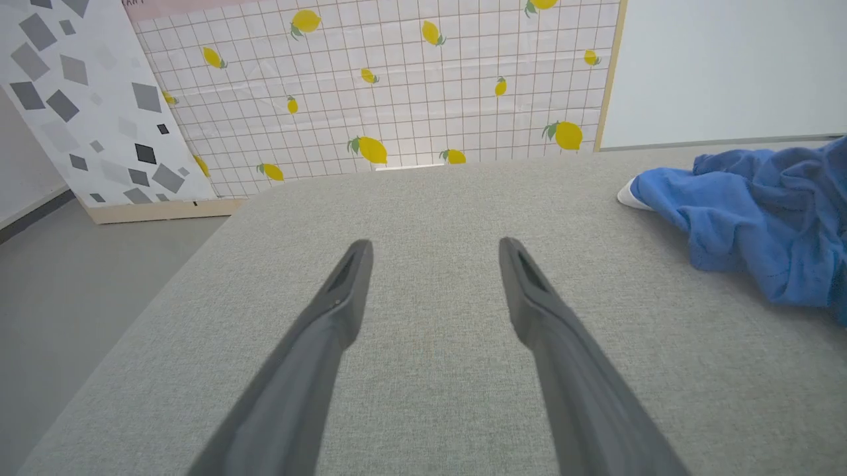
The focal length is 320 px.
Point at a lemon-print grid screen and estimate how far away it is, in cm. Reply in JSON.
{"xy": [396, 85], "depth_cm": 88.3}
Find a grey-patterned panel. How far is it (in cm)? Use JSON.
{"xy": [80, 105], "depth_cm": 92.7}
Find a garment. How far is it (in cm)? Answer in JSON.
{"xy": [761, 205], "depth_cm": 24.5}
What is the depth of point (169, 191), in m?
1.096
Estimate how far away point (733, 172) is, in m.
0.278
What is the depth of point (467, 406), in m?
0.200
